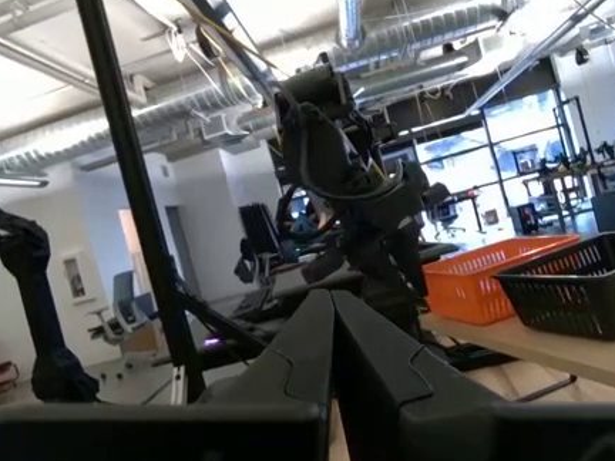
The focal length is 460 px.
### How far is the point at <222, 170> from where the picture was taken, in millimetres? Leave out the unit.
4874

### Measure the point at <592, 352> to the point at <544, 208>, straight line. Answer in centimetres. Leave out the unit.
460.2

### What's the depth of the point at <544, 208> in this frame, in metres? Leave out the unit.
4.448

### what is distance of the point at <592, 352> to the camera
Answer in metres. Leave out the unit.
0.338

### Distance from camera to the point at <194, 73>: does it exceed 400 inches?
no

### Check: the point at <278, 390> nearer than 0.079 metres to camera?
yes

